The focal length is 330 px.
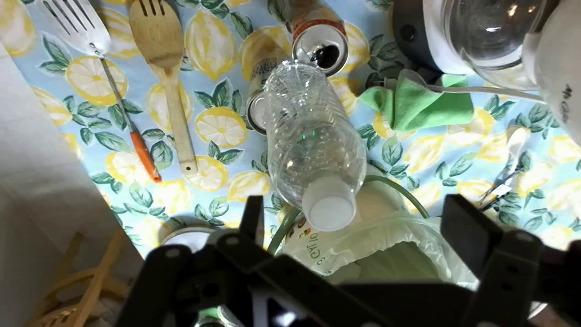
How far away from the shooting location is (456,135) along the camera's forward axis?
562 millimetres

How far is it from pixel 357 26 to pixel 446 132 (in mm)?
240

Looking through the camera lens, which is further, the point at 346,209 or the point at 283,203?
the point at 283,203

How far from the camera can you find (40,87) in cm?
48.2

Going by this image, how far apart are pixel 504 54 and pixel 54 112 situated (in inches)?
23.64

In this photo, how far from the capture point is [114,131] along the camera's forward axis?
52.8 centimetres

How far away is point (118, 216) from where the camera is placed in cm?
63.6

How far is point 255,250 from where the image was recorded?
0.109 metres

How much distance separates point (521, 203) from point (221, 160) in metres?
0.585

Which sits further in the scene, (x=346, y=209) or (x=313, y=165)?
(x=313, y=165)

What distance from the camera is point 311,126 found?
217 millimetres

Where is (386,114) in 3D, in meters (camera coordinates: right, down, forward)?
(0.140, -0.078, 0.501)

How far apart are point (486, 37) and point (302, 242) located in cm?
31.1

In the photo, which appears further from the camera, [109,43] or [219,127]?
[219,127]

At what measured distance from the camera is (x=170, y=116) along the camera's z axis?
0.509 meters

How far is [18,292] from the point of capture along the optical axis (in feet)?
5.073

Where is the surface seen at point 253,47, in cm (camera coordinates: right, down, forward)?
(-5.4, -16.5, 46.2)

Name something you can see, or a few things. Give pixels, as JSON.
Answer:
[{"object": "clear plastic bottle", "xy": [313, 132]}]
